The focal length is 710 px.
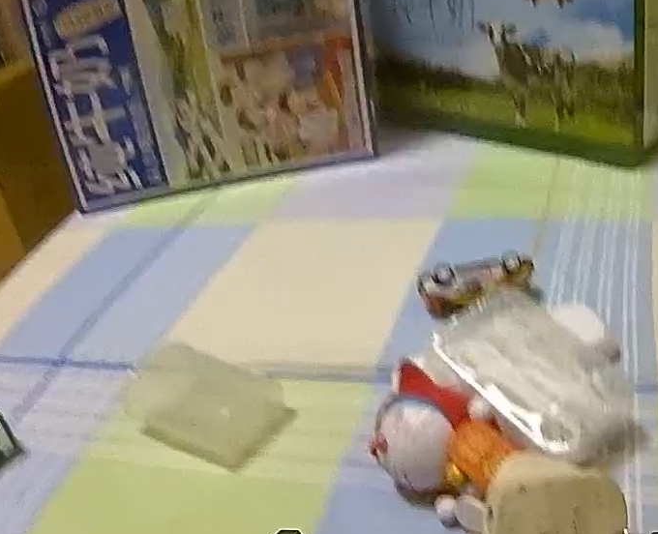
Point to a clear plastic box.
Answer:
(209, 403)

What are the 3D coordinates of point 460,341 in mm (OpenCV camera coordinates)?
(58, 33, 319)

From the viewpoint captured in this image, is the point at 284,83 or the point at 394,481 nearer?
the point at 394,481

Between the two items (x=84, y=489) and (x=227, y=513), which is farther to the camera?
(x=84, y=489)

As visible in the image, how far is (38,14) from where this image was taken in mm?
550

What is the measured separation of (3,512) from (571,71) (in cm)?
48.8

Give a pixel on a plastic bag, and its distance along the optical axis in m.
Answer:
(543, 380), 0.298 m

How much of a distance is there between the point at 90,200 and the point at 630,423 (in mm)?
508

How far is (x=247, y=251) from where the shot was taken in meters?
0.527

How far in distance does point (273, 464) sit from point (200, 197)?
1.122ft

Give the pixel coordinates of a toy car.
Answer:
[477, 279]

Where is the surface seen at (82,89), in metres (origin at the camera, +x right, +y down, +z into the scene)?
(-0.214, -0.155, 0.586)

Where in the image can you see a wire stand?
(554, 523)

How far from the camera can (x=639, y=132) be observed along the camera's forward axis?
516mm

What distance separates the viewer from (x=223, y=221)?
1.906ft

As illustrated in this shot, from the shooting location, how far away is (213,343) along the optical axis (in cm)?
43.1

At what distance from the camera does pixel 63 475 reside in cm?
35.6

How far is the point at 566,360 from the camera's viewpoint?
0.303m

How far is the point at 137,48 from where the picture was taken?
571 millimetres

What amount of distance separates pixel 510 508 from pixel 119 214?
1.632 feet

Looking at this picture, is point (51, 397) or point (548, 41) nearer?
point (51, 397)

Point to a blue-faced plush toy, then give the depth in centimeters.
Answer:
(422, 442), 27.7 centimeters
